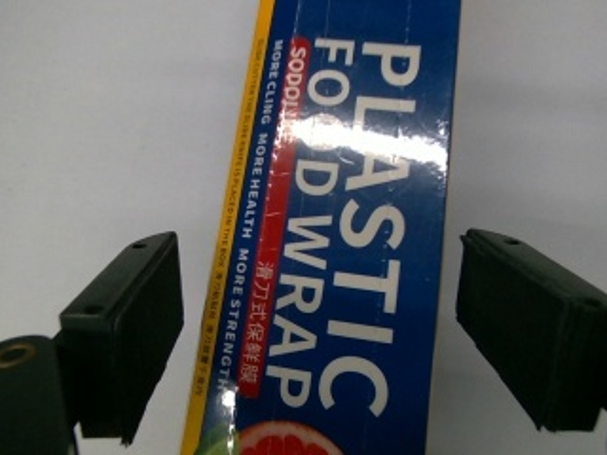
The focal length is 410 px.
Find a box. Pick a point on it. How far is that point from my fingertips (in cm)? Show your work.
Where the fingertips would meet: pixel (318, 259), depth ≈ 11.2 cm
Box: pixel (312, 368), depth ≈ 8.6 cm
Ahead = object depth - fingertip depth = 8.6 - 11.2 = -2.6 cm
Right of the fingertips ≈ -0.3 cm
Down from the fingertips ≈ 2.1 cm
Straight-line distance = √(ahead² + right² + down²) = √((-2.6)² + (-0.3)² + 2.1²) = 3.4 cm
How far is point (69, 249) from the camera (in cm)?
16.3
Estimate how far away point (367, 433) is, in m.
0.08
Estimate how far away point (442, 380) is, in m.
0.13
